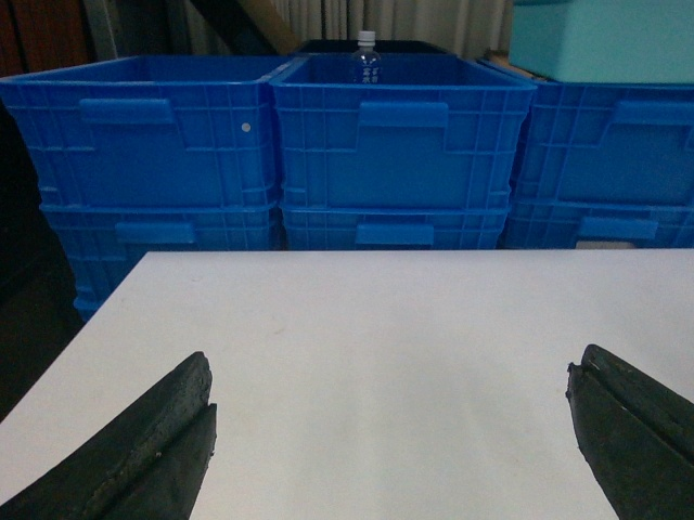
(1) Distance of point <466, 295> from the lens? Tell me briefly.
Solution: Somewhere near 507 mm.
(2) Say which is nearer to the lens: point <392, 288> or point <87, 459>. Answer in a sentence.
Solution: Pretty sure it's point <87, 459>.
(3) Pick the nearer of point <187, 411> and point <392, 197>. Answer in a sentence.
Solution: Point <187, 411> is in front.
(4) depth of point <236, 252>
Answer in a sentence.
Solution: Point <236, 252> sits about 585 mm away.
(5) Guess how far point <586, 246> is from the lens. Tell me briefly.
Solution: Around 646 mm.
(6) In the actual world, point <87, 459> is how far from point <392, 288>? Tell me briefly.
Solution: Approximately 455 mm.
